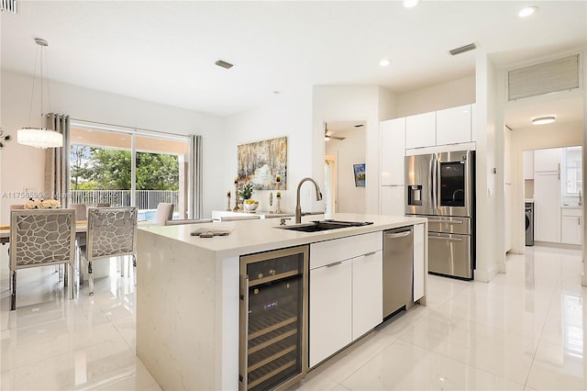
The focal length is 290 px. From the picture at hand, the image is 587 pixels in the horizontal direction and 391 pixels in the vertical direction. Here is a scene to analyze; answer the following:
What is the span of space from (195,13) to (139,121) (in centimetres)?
348

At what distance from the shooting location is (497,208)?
13.9ft

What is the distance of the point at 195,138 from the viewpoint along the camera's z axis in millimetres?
6426

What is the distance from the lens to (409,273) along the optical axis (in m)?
2.60

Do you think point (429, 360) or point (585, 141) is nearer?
point (429, 360)

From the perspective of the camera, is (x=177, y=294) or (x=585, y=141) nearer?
(x=177, y=294)

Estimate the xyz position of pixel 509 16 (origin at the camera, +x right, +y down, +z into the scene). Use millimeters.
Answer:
(2201, -1827, 2934)

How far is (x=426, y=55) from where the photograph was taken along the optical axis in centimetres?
381

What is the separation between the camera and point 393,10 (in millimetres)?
2855

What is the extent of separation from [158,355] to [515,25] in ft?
14.6

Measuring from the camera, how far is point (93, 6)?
9.23 feet

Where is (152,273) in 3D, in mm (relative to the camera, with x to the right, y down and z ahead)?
(-824, 453, 1685)

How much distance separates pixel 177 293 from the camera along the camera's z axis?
1.44 m

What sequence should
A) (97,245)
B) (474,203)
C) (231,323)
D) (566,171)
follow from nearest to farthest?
(231,323), (97,245), (474,203), (566,171)

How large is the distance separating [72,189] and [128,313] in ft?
11.8

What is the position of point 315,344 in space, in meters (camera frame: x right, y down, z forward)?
(0.12, 0.85, 1.65)

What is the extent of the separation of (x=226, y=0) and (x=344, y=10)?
115 centimetres

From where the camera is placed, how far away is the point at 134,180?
583cm

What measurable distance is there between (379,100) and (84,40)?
418 centimetres

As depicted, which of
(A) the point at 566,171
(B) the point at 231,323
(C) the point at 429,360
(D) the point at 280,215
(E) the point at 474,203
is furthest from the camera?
(A) the point at 566,171

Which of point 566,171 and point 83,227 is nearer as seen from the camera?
point 83,227

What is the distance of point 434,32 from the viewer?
10.7 feet

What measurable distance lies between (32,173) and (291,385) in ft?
17.3
